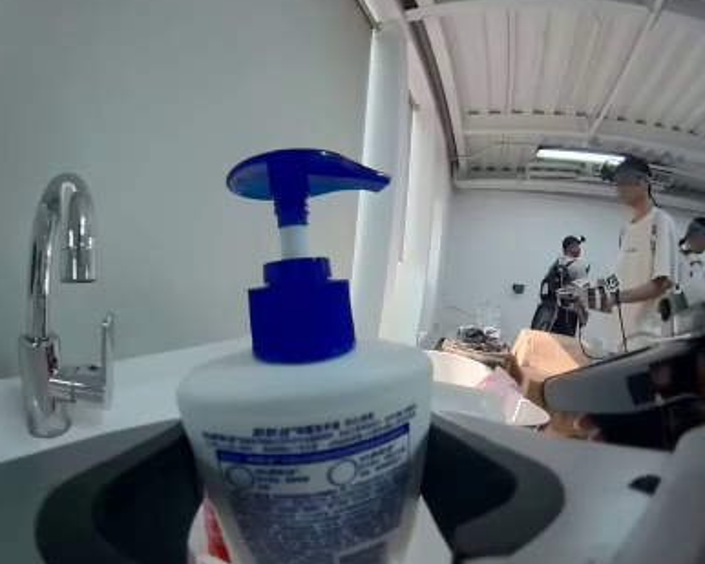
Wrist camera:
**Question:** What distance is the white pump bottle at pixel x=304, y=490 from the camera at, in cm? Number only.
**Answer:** 5.6

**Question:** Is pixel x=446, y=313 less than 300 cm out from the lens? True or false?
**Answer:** false

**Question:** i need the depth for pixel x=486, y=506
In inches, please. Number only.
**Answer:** 2.1

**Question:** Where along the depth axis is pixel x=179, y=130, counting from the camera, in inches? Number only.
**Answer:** 18.1

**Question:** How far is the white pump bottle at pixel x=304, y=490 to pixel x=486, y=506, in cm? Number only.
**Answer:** 4.5

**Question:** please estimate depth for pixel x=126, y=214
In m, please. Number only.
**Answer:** 0.389

